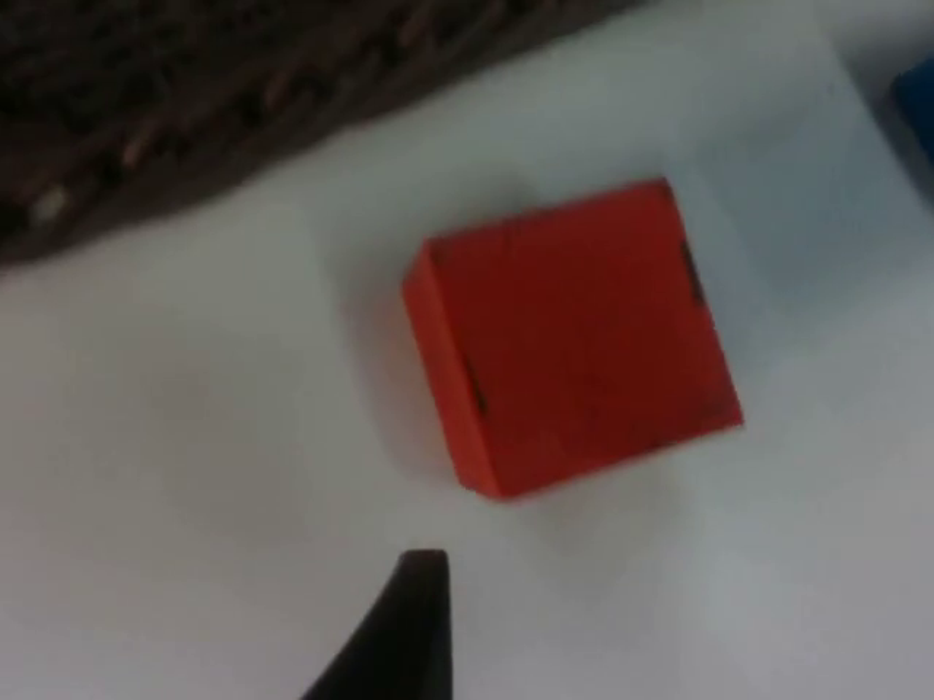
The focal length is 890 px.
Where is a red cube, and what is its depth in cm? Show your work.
Location: (569, 336)
Opposite edges: (526, 213), (606, 467)
Size in pixels = sqrt((606 - 526)^2 + (467 - 213)^2) = 266 px
Actual size ≈ 4.9 cm
Depth = focal length * actual size / size in pixels = 890 * 4.9 / 266 = 16.4 cm
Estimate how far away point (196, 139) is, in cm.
14.3
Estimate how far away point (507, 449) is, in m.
0.161
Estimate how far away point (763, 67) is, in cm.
23.0
